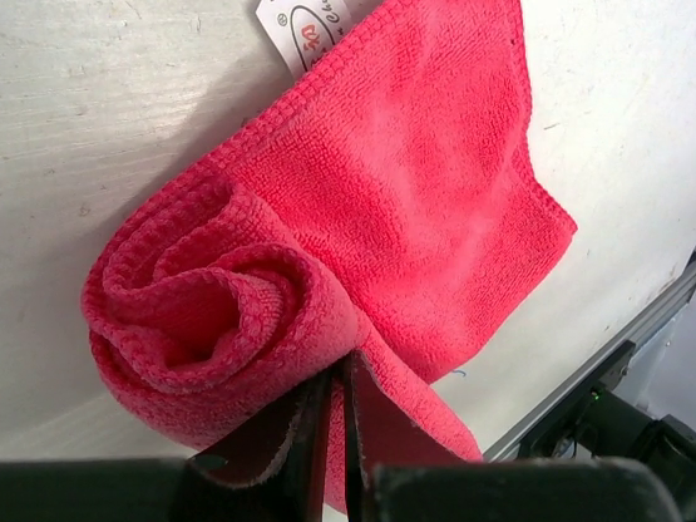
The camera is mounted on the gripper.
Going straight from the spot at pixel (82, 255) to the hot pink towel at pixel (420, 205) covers 10.2 centimetres.
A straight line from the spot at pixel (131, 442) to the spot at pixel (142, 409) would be 5.1 centimetres long.
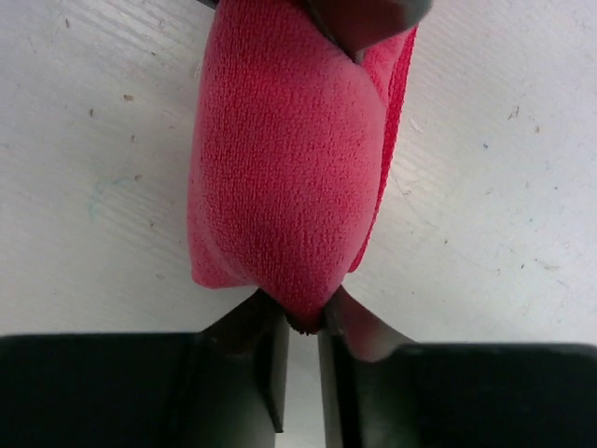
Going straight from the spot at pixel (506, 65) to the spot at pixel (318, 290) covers 14.0 centimetres.
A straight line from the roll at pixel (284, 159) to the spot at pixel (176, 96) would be 8.0 centimetres long.
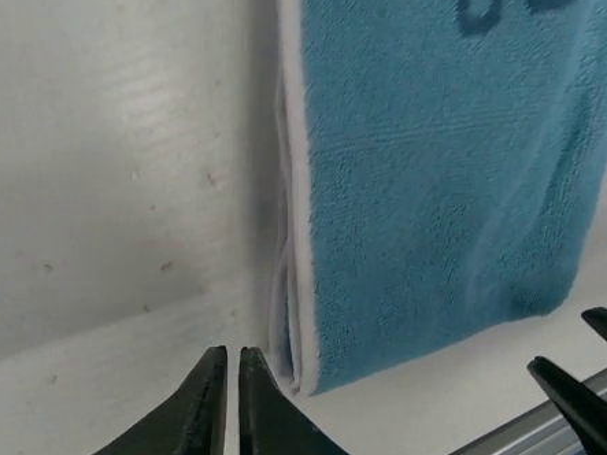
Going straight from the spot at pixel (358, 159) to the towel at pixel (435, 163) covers 2.6 centimetres.
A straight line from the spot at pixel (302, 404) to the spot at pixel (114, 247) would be 11.0 centimetres long.
